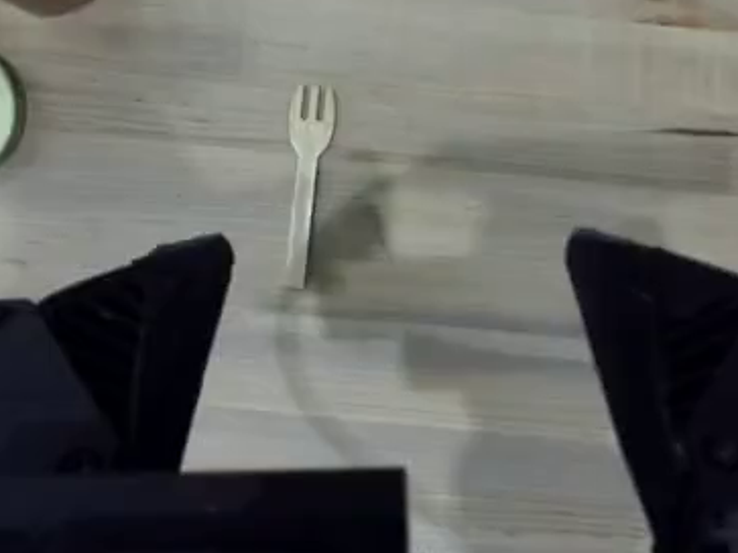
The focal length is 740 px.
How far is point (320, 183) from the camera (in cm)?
41.4
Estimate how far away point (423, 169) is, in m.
0.414
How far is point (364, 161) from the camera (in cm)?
41.4
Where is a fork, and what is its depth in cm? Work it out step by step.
Location: (314, 96)
Opposite edges: (308, 261), (312, 86)
Apparent size = sqrt((312 - 308)^2 + (261 - 86)^2) = 175 px
True size ≈ 9.7 cm
Distance = focal length * true size / apparent size = 740 * 9.7 / 175 = 41.0 cm
